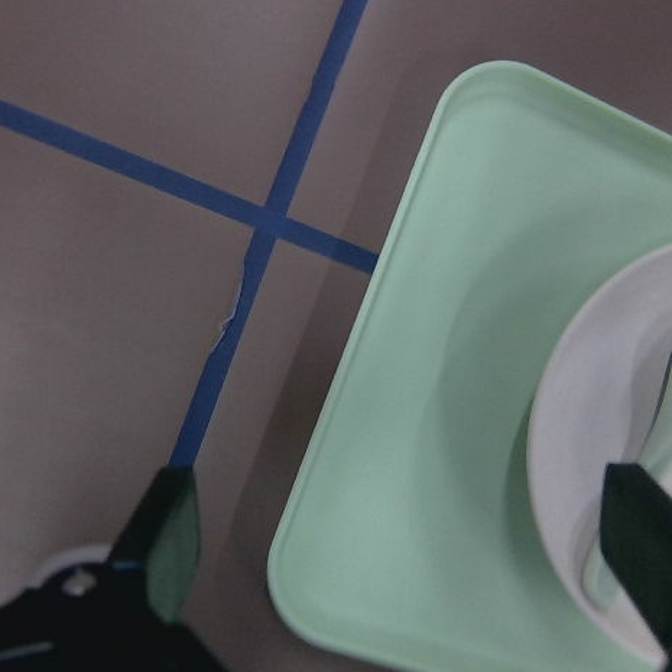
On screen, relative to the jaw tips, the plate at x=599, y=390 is higher.
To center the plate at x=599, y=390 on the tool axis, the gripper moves 9.6 cm to the right and 2.1 cm down.
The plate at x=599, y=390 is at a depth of 30.0 cm.
